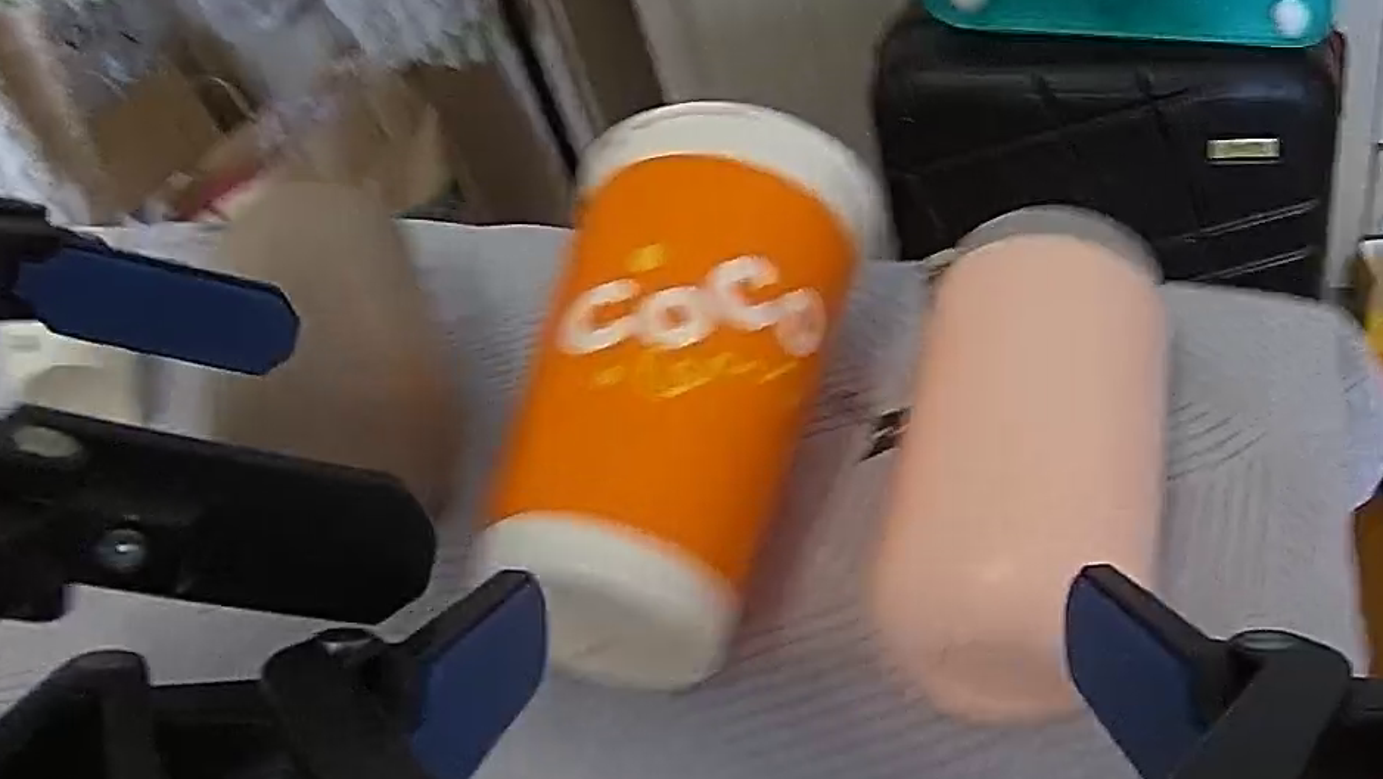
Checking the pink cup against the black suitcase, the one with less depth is the pink cup.
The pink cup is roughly 56 mm across.
